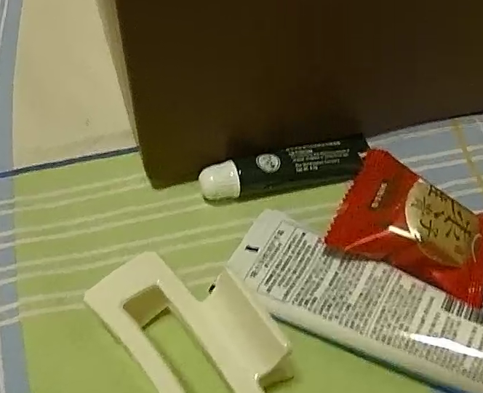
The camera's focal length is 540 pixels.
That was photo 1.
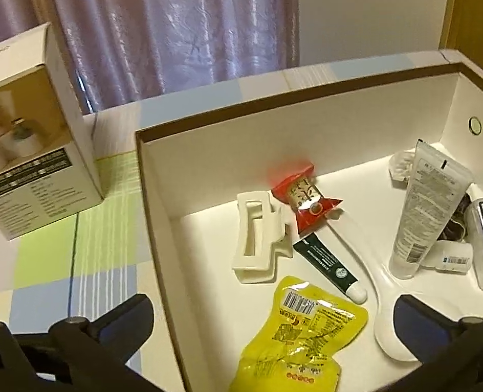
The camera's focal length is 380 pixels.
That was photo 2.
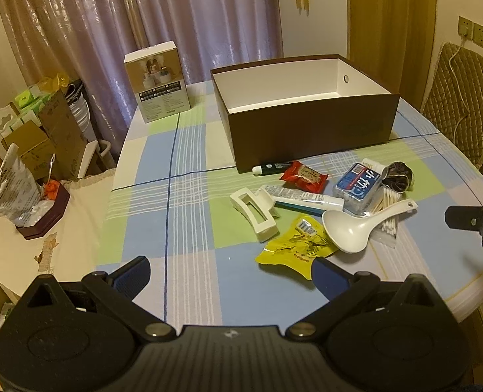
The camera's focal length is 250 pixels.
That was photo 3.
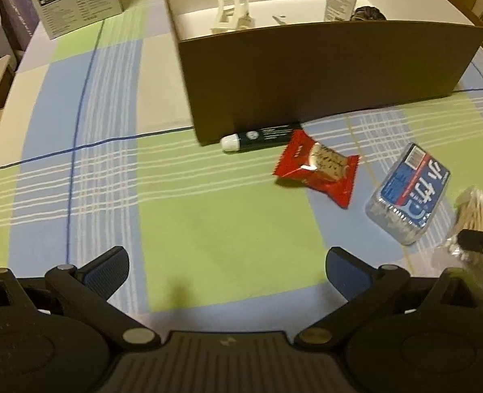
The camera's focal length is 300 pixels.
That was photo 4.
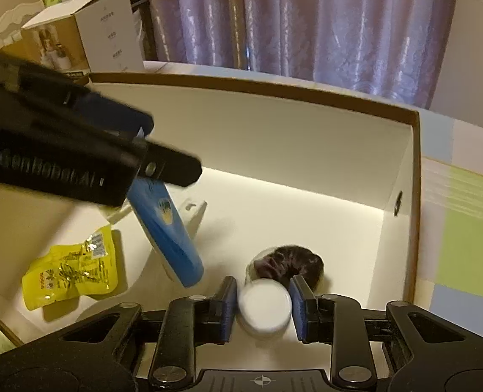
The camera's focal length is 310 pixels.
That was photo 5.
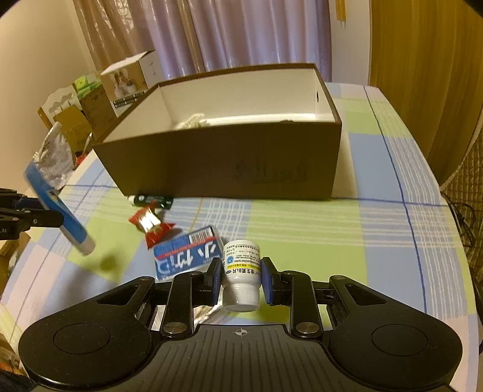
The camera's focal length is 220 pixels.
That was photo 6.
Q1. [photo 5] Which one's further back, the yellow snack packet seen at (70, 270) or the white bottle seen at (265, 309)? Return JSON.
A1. {"value": "yellow snack packet"}

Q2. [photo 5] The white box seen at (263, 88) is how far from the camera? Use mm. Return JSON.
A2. {"value_mm": 247}

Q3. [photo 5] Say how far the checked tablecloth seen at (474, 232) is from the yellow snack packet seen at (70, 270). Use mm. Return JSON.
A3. {"value_mm": 400}

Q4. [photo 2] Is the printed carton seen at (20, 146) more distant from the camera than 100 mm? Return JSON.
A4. {"value": true}

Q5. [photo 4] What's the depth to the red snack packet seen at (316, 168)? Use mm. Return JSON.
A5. {"value_mm": 240}

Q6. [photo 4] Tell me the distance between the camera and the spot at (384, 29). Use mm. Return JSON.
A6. {"value_mm": 198}

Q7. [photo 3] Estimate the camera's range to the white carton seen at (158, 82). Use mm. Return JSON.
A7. {"value_mm": 541}

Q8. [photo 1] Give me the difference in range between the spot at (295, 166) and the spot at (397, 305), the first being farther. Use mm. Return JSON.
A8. {"value_mm": 46}

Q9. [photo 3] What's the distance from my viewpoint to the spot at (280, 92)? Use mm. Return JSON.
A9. {"value_mm": 591}

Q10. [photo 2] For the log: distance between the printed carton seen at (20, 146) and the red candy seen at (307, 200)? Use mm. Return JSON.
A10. {"value_mm": 283}

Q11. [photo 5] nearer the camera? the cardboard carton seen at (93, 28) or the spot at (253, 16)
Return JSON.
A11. {"value": "cardboard carton seen at (93, 28)"}

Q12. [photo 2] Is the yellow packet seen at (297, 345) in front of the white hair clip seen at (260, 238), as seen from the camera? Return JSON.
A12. {"value": true}

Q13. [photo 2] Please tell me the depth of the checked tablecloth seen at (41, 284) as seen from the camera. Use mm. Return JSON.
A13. {"value_mm": 349}

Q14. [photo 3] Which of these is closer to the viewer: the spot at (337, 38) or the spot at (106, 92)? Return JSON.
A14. {"value": "spot at (337, 38)"}

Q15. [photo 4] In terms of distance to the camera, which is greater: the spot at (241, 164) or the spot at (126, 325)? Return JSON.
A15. {"value": "spot at (241, 164)"}

